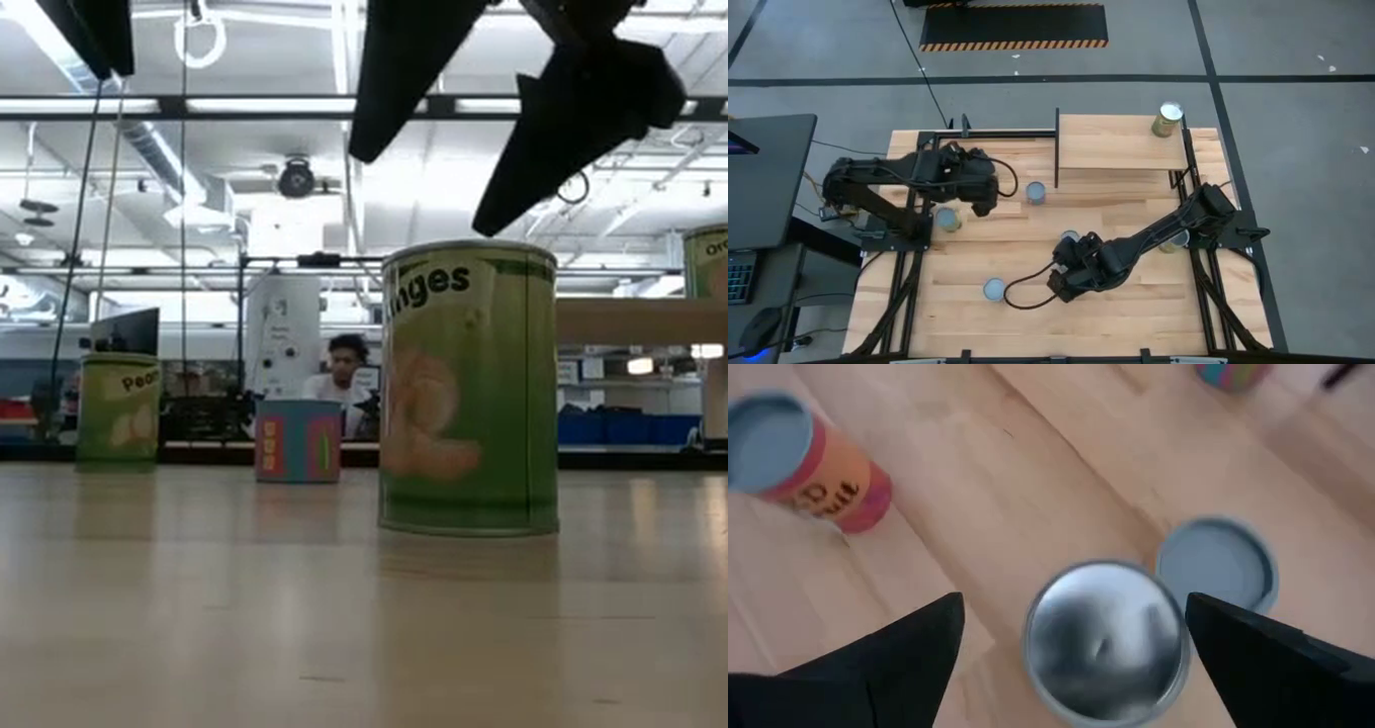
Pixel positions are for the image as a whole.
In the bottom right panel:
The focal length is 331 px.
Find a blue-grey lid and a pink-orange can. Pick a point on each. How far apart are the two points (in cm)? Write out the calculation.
Blue-grey lid: at (1215, 563), depth: about 18.3 cm
Pink-orange can: at (789, 460), depth: about 18.3 cm
Offset in the image plane: about 24.5 cm
Depth offset = 18.3 - 18.3 = 0.0 cm
Straight-line distance = sqrt(offset in the image plane^2 + depth offset^2) = sqrt(24.5^2 + 0.0^2) = 24.5 cm
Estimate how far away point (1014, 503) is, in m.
0.255
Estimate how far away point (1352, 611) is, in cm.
22.1
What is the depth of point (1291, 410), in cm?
26.0
